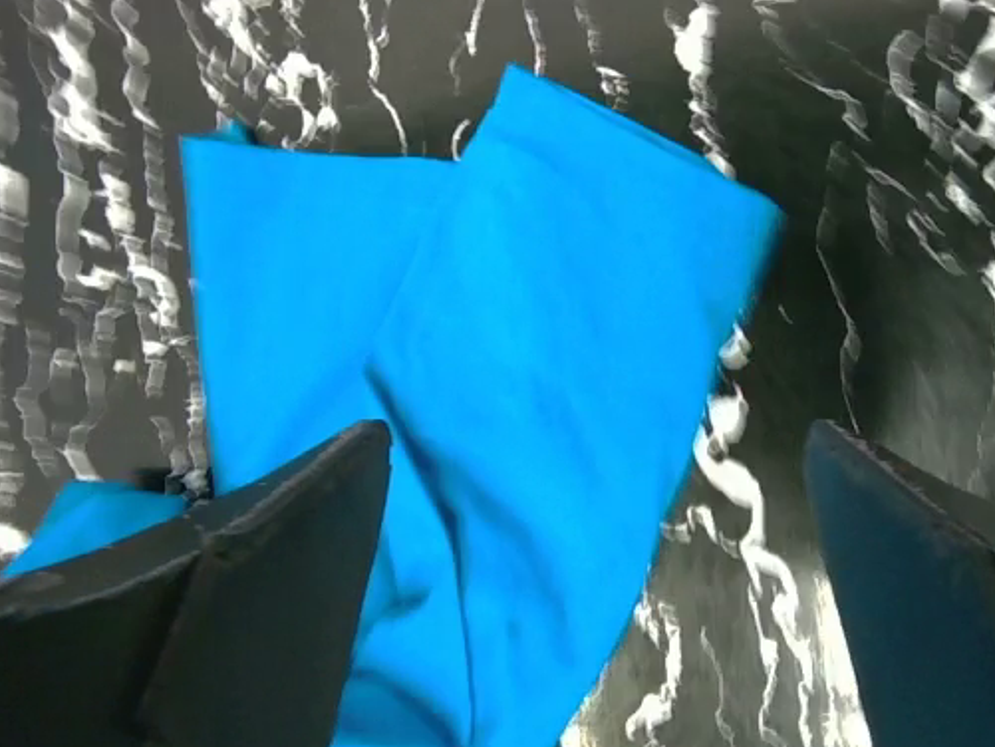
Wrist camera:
Find the left/right offset of the shirt at pixel (497, 352) relative to the tips of the gripper.

Left 0.044 m.

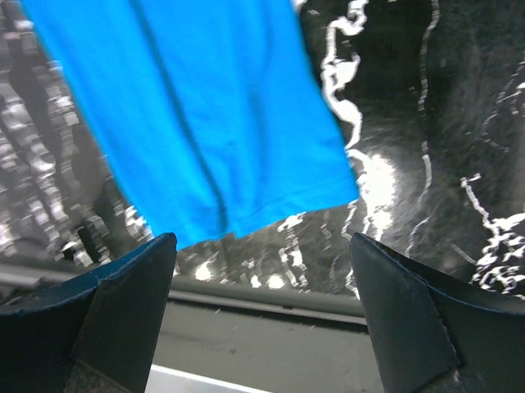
Find the left/right offset of the blue t-shirt at pixel (205, 115) relative to the tips of the gripper.

Left 0.047 m.

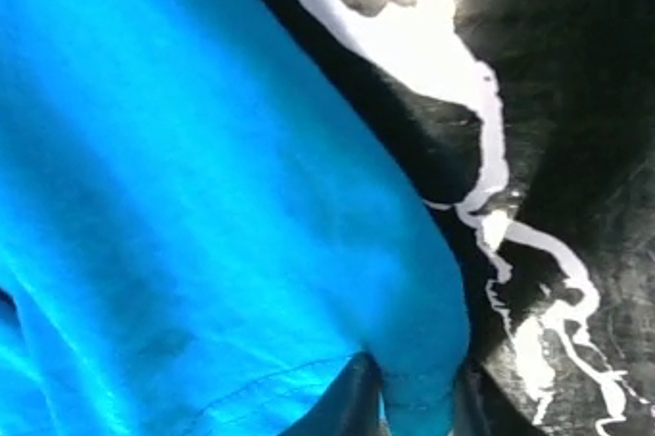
Find the left/right offset of the blue t-shirt at pixel (50, 189) relative to the tips of the gripper.

Left 0.060 m.

